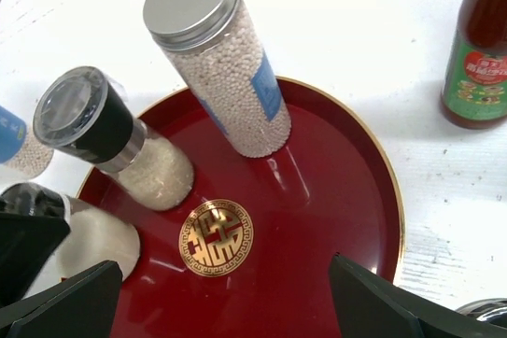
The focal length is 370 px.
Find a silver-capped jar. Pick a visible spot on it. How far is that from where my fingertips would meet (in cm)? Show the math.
Where the fingertips would meet: at (223, 267), depth ≈ 14.9 cm
Silver-capped jar: at (204, 32), depth ≈ 20.2 cm
Forward = object depth - fingertip depth = 20.2 - 14.9 = 5.3 cm
Right of the fingertips ≈ -1.3 cm
Down from the fingertips ≈ -12.3 cm
Straight-line distance = sqrt(forward^2 + right^2 + down^2) = sqrt(5.3^2 + (-1.3)^2 + (-12.3)^2) = 13.5 cm
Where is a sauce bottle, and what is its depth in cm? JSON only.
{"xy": [490, 66], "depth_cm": 21.5}
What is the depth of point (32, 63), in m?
0.523
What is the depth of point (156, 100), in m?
0.406
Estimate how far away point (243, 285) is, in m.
0.299
